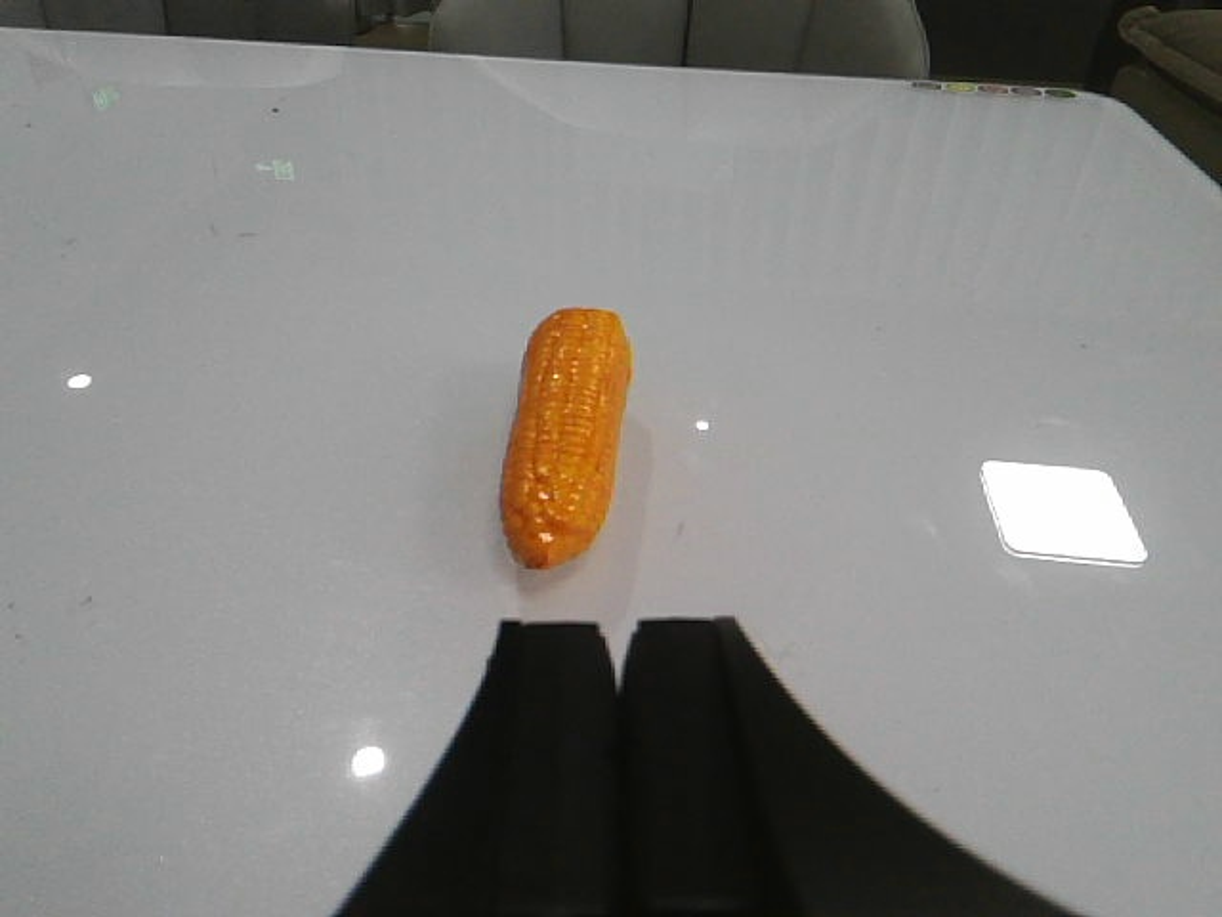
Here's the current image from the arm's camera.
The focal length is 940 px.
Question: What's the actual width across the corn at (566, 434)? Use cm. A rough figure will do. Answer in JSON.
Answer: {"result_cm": 4}

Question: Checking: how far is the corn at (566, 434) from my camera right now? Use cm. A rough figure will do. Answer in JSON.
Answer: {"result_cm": 33}

